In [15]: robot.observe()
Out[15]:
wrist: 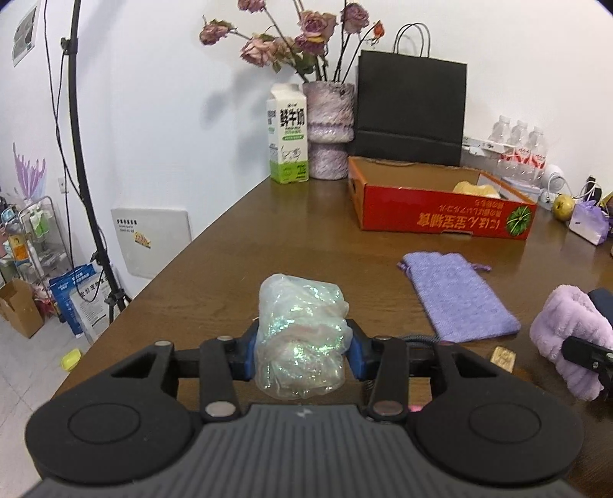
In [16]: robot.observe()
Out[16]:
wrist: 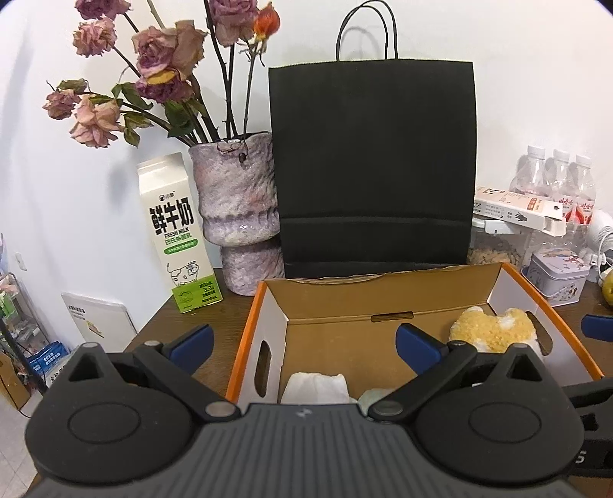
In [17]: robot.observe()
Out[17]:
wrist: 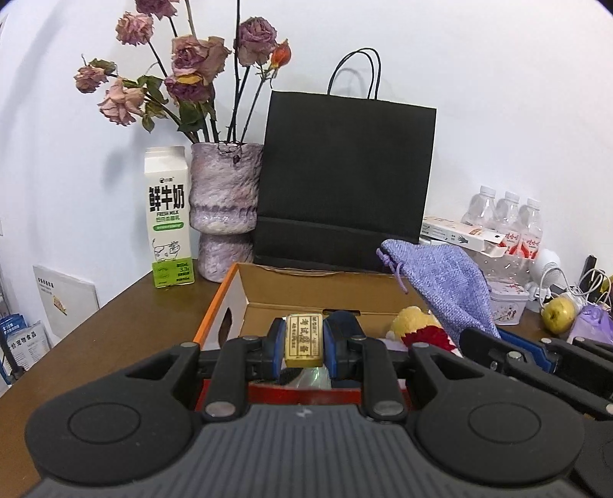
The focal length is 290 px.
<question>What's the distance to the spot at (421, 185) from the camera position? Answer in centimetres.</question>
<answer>38.0 centimetres</answer>
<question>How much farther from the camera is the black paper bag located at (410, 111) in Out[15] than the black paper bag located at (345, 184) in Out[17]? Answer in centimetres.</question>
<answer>14.8 centimetres</answer>
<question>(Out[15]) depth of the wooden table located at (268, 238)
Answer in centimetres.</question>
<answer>40.1 centimetres</answer>
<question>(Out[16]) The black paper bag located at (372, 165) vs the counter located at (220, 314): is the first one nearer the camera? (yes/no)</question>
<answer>Yes</answer>
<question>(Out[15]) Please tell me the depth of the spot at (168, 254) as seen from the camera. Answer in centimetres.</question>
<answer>103.8 centimetres</answer>
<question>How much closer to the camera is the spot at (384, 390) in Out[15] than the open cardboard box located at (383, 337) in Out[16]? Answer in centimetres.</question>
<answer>26.2 centimetres</answer>
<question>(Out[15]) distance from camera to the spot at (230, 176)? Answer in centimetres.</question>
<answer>84.3 centimetres</answer>
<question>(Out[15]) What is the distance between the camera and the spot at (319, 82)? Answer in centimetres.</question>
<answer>55.1 centimetres</answer>
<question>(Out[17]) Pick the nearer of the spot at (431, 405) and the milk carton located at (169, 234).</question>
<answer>The spot at (431, 405)</answer>
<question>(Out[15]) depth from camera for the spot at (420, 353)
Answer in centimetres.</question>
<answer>9.8 centimetres</answer>
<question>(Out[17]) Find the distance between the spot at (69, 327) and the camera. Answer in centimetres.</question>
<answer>77.9 centimetres</answer>
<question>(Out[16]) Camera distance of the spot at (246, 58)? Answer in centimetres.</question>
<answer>37.6 centimetres</answer>
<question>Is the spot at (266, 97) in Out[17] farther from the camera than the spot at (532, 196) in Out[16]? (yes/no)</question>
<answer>Yes</answer>
